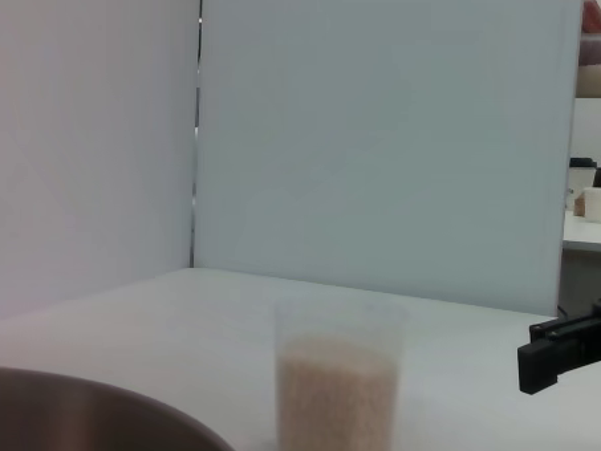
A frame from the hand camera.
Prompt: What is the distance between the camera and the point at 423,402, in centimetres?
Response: Looks like 51.1 centimetres.

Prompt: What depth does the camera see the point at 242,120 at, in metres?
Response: Maybe 0.857 metres.

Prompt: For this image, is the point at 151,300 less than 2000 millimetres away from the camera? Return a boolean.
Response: True

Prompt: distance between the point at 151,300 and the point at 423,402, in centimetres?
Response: About 32.6 centimetres, straight-line.

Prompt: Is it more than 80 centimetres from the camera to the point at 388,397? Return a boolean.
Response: False

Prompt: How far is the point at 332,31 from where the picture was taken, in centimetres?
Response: 80.4 centimetres, roughly.

